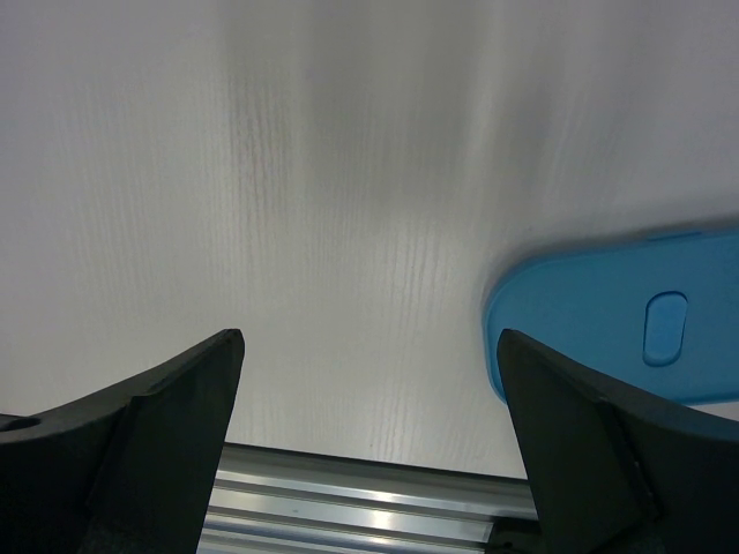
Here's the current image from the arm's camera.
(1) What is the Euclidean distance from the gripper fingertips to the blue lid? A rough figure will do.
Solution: Roughly 6 inches
